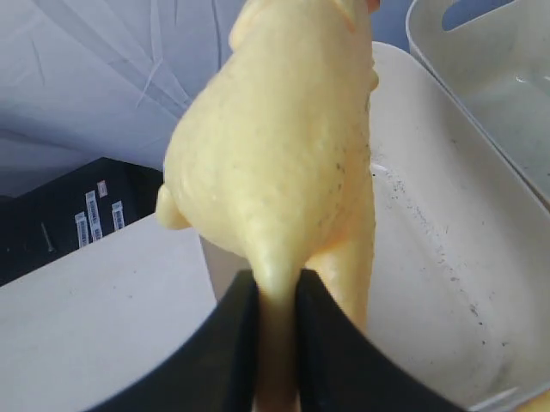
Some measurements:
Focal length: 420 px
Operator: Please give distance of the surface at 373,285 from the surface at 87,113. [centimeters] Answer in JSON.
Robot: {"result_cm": 40.9}
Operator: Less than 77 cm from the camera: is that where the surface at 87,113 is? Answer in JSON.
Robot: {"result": true}
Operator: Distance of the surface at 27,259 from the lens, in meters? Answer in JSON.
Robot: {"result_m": 0.733}
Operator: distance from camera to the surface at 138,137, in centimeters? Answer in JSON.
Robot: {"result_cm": 60.4}
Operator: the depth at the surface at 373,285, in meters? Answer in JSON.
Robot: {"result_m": 0.361}
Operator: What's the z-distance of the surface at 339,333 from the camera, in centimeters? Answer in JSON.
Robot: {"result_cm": 8.3}
